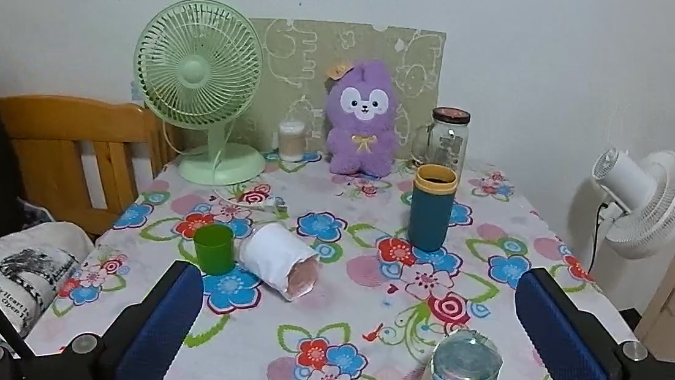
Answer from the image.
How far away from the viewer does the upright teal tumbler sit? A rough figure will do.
~48cm
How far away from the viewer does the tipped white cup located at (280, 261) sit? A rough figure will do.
~39cm
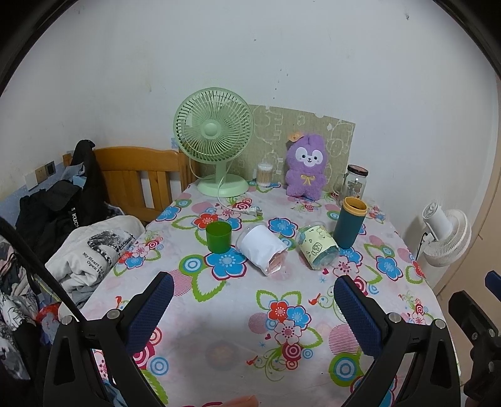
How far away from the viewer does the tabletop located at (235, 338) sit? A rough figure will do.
~23cm
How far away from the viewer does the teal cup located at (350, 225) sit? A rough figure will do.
~38cm
